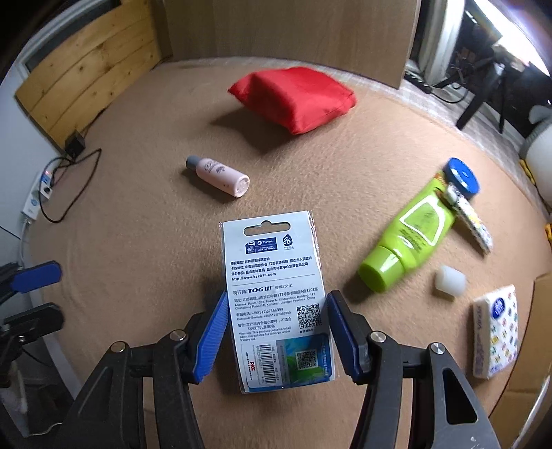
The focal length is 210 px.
Q1. What's the depth to the green tube (centimeters)? Just the number.
A1. 13.6

Q2. For my lab report, what is the width of the pink bottle (centimeters)? Just the number.
A2. 2.1

Q3. How far back from the lens is the small white cap (centimeters)? Just the number.
A3. 12.6

